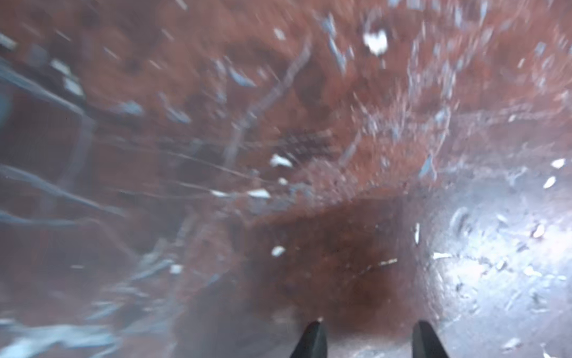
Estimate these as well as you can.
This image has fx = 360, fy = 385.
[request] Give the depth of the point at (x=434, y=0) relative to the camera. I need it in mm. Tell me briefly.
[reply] The point at (x=434, y=0) sits 90 mm from the camera.
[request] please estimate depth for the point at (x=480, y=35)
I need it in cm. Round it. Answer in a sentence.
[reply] The point at (x=480, y=35) lies at roughly 9 cm from the camera.
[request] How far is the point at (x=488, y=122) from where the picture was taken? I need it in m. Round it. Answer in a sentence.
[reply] Relative to the camera, the point at (x=488, y=122) sits at a depth of 0.09 m.
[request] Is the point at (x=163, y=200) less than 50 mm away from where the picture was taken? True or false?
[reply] false
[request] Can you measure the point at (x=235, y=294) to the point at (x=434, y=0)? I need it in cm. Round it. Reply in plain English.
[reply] Straight-line distance, the point at (x=235, y=294) to the point at (x=434, y=0): 10 cm.
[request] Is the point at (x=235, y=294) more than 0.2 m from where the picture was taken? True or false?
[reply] false
